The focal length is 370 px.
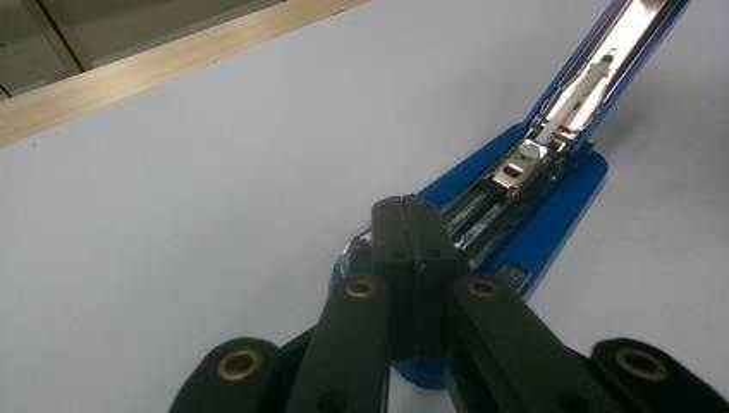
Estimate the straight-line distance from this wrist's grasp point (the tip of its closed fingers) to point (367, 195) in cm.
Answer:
5.8

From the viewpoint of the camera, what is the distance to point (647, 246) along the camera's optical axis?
0.494 feet

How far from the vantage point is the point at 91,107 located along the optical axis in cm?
25.5

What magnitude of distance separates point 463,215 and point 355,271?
1.82 inches

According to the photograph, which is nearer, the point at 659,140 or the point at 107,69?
the point at 659,140

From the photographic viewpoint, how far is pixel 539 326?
6.2 centimetres

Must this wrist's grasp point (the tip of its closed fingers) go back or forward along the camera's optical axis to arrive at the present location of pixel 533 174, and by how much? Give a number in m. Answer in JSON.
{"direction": "forward", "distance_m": 0.025}

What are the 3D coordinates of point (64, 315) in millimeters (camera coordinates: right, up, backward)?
(-107, -39, -132)

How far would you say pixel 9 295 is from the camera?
5.41 inches

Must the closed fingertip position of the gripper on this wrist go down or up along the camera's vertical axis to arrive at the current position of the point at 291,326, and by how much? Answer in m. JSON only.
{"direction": "down", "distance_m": 0.034}

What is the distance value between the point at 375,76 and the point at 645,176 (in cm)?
15.6

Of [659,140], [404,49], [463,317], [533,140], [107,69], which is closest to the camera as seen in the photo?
[463,317]

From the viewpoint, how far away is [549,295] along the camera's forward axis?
0.448ft

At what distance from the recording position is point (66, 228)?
158 millimetres

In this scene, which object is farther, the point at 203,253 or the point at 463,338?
the point at 203,253

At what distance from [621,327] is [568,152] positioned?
0.07m

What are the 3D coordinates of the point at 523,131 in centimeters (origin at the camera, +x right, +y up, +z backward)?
(6.5, 3.1, -15.3)

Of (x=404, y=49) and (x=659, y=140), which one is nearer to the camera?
(x=659, y=140)

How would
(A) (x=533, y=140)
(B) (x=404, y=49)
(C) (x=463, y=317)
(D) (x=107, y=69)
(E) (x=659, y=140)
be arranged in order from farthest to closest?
(D) (x=107, y=69)
(B) (x=404, y=49)
(E) (x=659, y=140)
(A) (x=533, y=140)
(C) (x=463, y=317)

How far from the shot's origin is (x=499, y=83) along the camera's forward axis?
0.23m

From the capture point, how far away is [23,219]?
16.1 centimetres

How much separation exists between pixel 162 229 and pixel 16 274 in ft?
0.17

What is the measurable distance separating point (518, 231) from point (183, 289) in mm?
127

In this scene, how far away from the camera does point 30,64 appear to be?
1.01 m

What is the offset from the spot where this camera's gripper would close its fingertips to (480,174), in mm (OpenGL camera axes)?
(34, 20, -28)

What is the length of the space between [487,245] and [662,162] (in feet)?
0.45

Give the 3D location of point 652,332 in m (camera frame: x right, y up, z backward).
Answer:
(0.099, -0.043, -0.127)
